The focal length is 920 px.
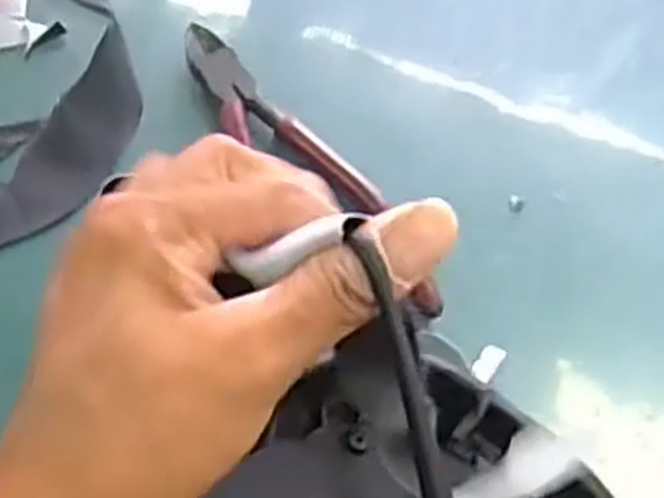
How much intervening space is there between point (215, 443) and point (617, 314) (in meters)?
0.223

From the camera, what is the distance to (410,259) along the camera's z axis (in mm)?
216

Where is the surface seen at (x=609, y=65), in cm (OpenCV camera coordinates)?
(11.2, -7.5, 45.0)

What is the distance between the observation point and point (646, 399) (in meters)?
0.354

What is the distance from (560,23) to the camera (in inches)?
18.16

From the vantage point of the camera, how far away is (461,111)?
1.367 ft

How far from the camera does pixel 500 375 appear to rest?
349mm

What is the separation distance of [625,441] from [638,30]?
201 mm

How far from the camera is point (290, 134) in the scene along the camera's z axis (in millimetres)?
392

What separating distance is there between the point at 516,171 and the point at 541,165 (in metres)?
0.011

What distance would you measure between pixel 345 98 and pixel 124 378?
0.244 metres

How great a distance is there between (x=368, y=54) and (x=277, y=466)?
22.5 cm

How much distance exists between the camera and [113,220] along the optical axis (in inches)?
7.92

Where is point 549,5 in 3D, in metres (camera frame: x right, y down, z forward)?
(0.090, -0.106, 0.465)

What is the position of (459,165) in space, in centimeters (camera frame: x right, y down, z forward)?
(4.7, -3.2, 40.1)

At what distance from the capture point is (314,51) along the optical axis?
0.418 m

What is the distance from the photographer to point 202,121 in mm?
396
